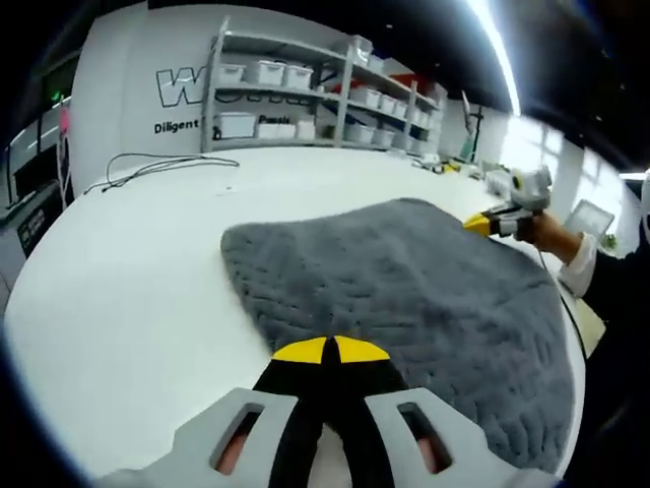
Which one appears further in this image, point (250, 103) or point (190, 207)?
point (250, 103)

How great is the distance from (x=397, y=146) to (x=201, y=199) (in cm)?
387.5

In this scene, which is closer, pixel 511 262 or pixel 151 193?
pixel 511 262

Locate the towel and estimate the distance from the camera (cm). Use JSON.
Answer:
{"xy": [427, 305], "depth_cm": 14.8}

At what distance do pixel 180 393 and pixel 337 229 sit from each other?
0.685ft

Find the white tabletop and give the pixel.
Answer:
(132,275)

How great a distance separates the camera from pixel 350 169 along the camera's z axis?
0.633 m

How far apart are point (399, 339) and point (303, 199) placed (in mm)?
267

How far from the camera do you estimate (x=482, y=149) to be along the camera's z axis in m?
4.036

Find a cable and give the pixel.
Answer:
(152, 169)

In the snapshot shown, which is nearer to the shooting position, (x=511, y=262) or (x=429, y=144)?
(x=511, y=262)

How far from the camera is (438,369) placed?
102 mm

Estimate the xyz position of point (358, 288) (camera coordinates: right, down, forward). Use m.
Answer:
(0.021, 0.033, 0.158)

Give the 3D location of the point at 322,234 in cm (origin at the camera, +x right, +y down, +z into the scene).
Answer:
(-0.7, -1.0, 22.0)

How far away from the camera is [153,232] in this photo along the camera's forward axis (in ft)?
0.663

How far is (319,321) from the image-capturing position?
0.427 ft

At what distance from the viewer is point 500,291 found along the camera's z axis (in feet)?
0.553

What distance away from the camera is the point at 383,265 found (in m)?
0.186

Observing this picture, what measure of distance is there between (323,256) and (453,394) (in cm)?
14.8

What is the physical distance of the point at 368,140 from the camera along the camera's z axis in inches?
114.11
